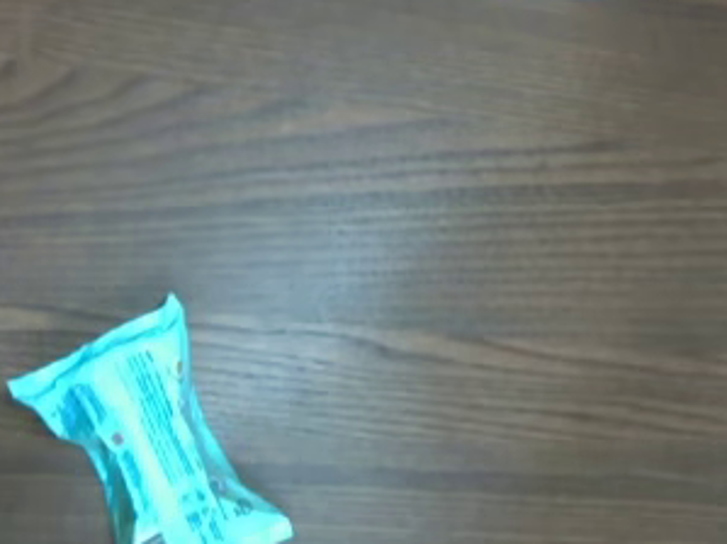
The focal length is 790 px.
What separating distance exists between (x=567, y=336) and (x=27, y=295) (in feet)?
0.93

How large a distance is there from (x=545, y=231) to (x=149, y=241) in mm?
216

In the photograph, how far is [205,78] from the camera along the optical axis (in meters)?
0.41

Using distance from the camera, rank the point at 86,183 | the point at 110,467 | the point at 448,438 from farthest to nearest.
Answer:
the point at 448,438 > the point at 86,183 > the point at 110,467

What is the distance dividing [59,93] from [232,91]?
86 mm

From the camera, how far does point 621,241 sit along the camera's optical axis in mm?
461

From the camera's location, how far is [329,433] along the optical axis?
398 mm

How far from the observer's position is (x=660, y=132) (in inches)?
18.88

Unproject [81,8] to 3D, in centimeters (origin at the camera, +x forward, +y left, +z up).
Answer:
(40.3, 14.3, 13.3)

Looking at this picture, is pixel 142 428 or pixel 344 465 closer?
pixel 142 428

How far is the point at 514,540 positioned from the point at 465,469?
46mm

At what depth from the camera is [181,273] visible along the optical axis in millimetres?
392

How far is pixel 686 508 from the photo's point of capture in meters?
0.44

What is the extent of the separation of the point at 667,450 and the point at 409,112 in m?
0.24

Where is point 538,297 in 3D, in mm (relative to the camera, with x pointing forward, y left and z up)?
(441, -96, -15)

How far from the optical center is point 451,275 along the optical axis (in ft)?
1.41

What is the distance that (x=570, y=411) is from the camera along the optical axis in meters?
0.43

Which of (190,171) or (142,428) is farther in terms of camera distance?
(190,171)

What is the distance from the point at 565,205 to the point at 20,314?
0.970 ft

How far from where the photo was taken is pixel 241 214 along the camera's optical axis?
406 mm

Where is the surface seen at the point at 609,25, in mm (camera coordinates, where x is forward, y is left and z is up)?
(483, -144, 144)

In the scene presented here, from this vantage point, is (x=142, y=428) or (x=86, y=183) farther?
(x=86, y=183)

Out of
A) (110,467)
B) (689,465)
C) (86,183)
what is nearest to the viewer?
(110,467)
